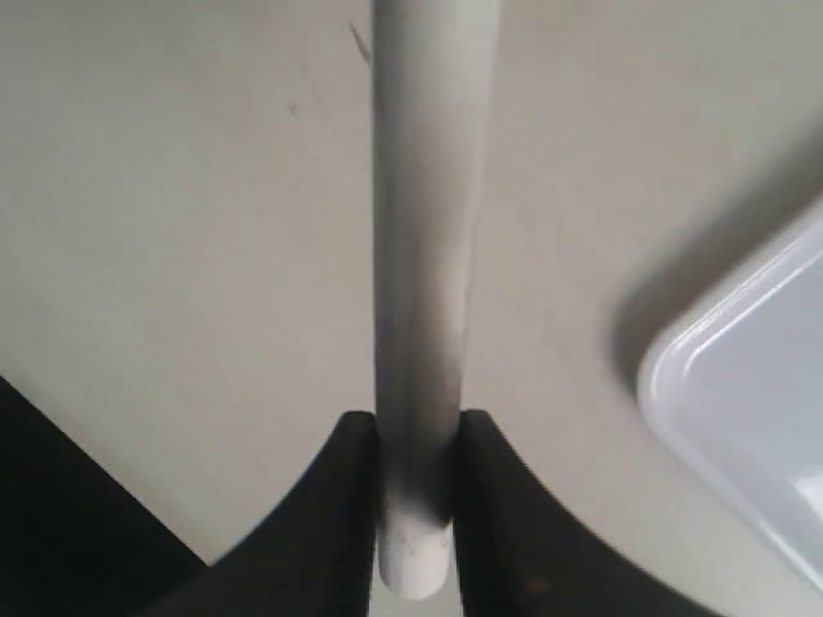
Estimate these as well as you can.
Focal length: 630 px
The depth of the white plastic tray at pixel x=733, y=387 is 23.6 cm.
